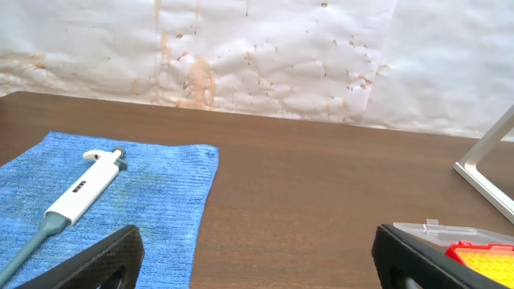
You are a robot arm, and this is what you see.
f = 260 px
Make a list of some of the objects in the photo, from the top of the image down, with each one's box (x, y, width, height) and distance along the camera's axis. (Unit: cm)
white metal stand: [454, 105, 60, 119]; 47.0 cm
blue cloth: [0, 132, 218, 156]; 35.6 cm
white and gray pipette: [0, 147, 127, 140]; 29.4 cm
clear plastic lid: [394, 219, 120, 27]; 33.6 cm
red and yellow box: [446, 242, 68, 46]; 24.8 cm

